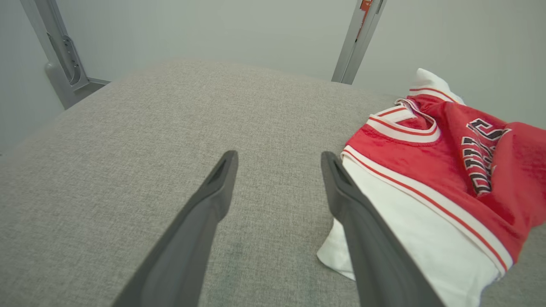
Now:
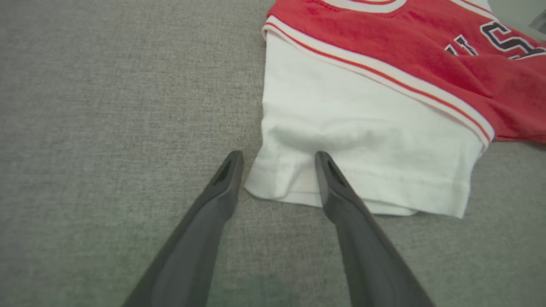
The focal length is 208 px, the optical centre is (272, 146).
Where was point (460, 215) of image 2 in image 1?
out of view
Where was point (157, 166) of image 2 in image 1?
[299, 252]
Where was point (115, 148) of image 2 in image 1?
[275, 235]
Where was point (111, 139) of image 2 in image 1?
[272, 229]
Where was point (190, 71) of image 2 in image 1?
[312, 187]
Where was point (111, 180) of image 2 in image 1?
[274, 256]
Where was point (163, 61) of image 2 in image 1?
[295, 178]
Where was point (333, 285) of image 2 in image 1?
out of view
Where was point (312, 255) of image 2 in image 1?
out of view
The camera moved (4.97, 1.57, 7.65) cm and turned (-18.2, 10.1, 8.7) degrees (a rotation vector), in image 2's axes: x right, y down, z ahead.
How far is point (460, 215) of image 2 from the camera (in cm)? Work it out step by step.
Same point in image 1: out of view, so can't triangulate
Depth by eye ~ 9.7 cm
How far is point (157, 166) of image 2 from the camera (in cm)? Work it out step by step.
Same point in image 1: (299, 252)
Lens distortion: small
Corrected for the turn = (299, 252) rotated by (18.2, -10.1, -8.7) degrees = (271, 176)
Shift in x = 271 - 157 = 114 px
Pixels from centre = 271 - 272 = -1 px
Depth = (focal length * move right - pixels from centre * move ahead) / shift = (208 * 4.97 - (-1) * 7.65) / 114 = (1033.76 - (-7.65)) / 114 = 1041.41 / 114 = 9.1 cm
